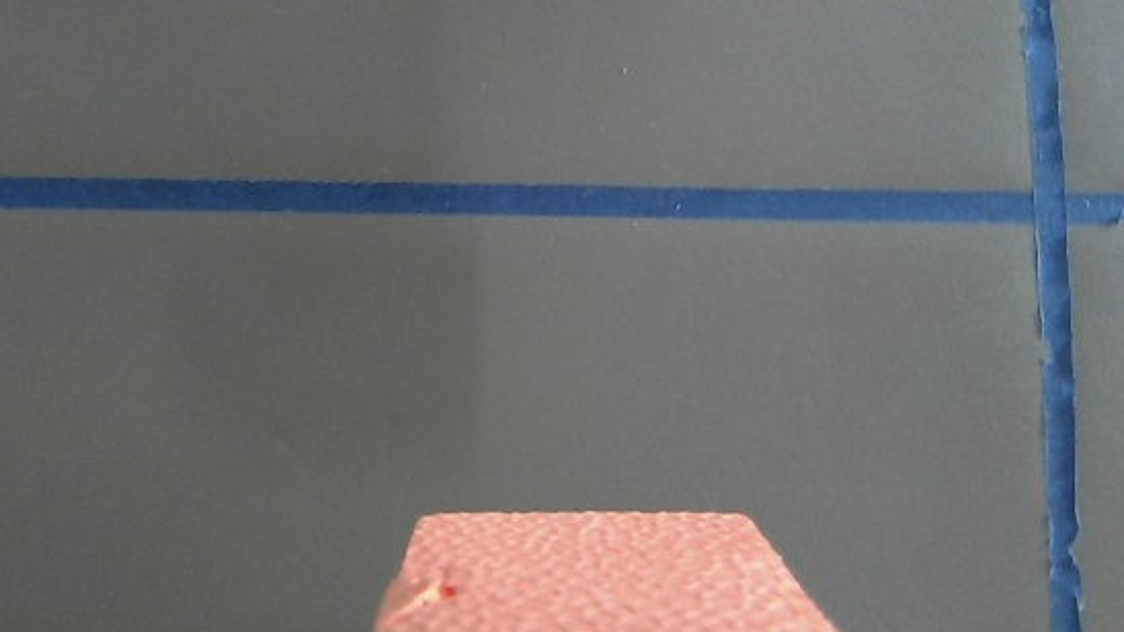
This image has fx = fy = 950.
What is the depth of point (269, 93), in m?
0.293
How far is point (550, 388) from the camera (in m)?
0.285
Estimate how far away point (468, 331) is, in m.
0.286
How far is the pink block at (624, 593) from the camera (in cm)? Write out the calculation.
Real size ≈ 4.7 cm
Edge pixels: (388, 593), (803, 593)
Apparent size = 803 - 388 = 415 px
Distance = focal length * real size / apparent size = 950 * 4.7 / 415 = 10.8 cm
